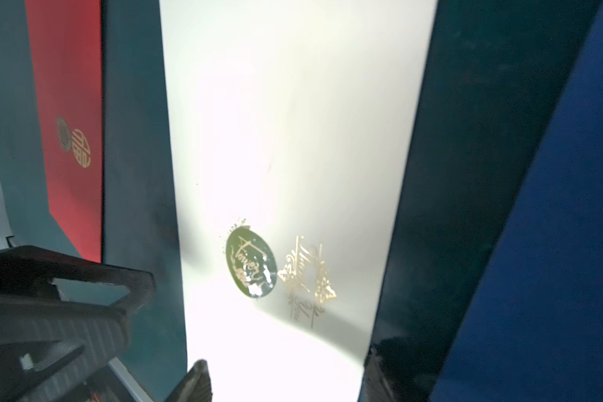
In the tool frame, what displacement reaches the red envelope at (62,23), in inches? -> Move 5.6 in to the left, 4.8 in up and 5.4 in forward.
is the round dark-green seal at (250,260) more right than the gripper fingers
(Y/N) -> N
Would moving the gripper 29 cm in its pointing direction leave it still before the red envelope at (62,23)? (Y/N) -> N
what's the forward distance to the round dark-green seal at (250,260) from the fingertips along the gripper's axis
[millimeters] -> Still 36 mm.
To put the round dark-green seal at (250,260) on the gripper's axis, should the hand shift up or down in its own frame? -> Go up.
